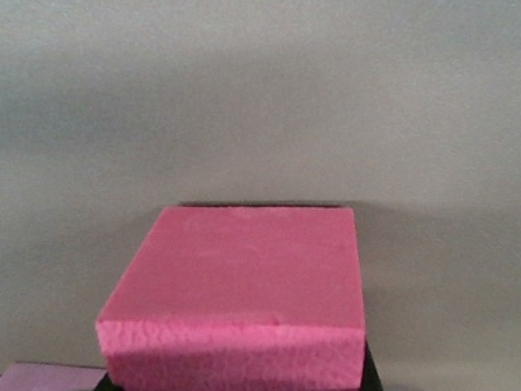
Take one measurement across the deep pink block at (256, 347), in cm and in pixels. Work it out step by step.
Actual size: about 5.8 cm
Endpoints: (101, 347), (363, 347)
Size in pixels = 363 - 101 = 262 px
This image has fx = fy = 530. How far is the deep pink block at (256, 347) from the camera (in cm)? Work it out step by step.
Distance from the camera = focal length * actual size / size in pixels = 530 * 5.8 / 262 = 11.7 cm
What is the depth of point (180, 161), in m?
0.170
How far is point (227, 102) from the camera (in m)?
0.163
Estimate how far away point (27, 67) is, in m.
0.162
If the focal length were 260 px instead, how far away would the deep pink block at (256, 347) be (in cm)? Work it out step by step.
Distance from the camera = focal length * actual size / size in pixels = 260 * 5.8 / 262 = 5.8 cm
